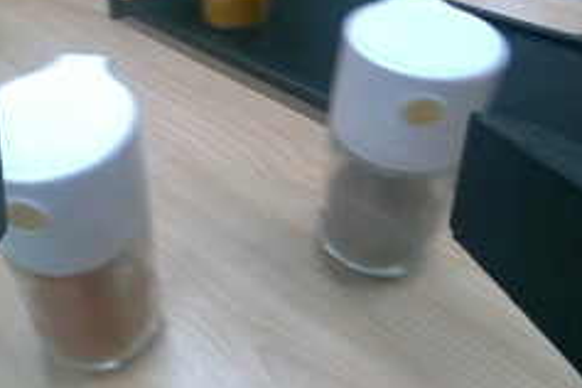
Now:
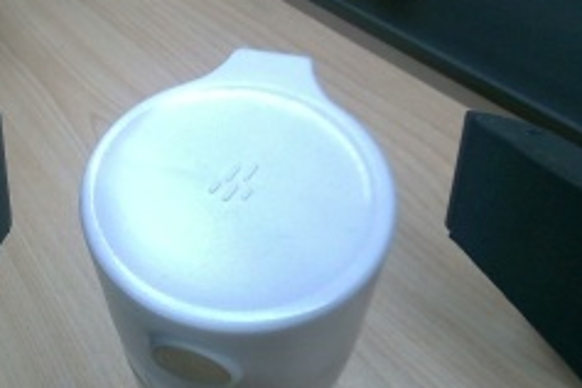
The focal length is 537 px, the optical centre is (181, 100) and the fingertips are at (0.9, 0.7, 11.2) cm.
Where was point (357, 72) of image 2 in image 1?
[209, 89]
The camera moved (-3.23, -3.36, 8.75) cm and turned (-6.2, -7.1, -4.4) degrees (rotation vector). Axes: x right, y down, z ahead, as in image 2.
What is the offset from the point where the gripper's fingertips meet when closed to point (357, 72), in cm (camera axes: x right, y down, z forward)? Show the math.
Same point in image 1: (209, 89)
Lens distortion: small
With the camera's turn undone = (209, 89) rotated by (6.2, 7.1, 4.4) degrees = (280, 35)
Parallax in x = 280 − 357 = -77 px
Pixels from centre = 280 − 181 = 99 px
Depth = (focal length × move right − pixels from centre × move ahead) ÷ parallax = (537 × (-3.23) − 99 × 8.75) ÷ (-77) = (-1734.51 − 866.25) ÷ (-77) = -2600.76 ÷ (-77) = 33.8 cm
Right of the camera = (x − centre x) × depth ÷ focal length = (357 − 181) × 33.8 ÷ 537 = 11.1 cm
Down from the camera = (y − centre y) × depth ÷ focal length = (72 − 100) × 33.8 ÷ 537 = -1.8 cm
From the fingertips = (right, down, depth) − fingertips = (11.1, -1.8, 33.8) − (0.9, 0.7, 11.2) = (10.2, -2.5, 22.6) cm
Between the fingers? no
